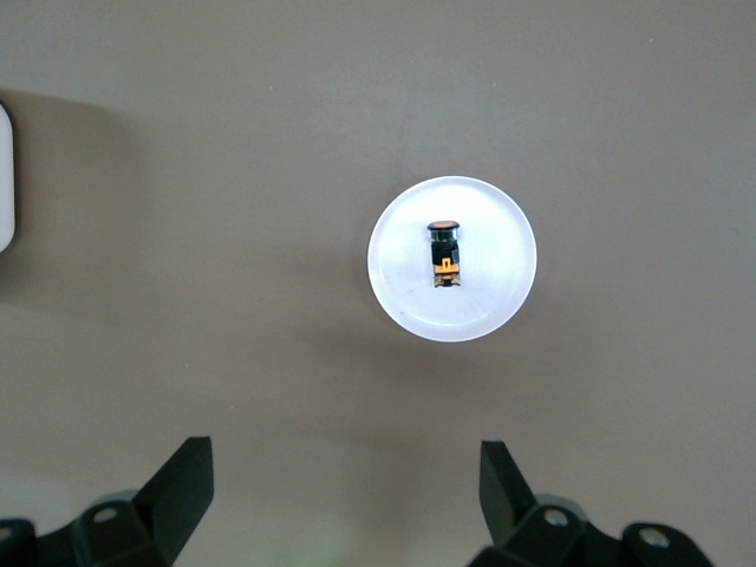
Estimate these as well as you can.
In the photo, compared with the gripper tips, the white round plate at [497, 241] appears higher.
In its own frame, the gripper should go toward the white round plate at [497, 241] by 14.4 centimetres to the right and 6.8 centimetres up.
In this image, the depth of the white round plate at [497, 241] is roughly 50.9 centimetres.
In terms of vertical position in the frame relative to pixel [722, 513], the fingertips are further up.
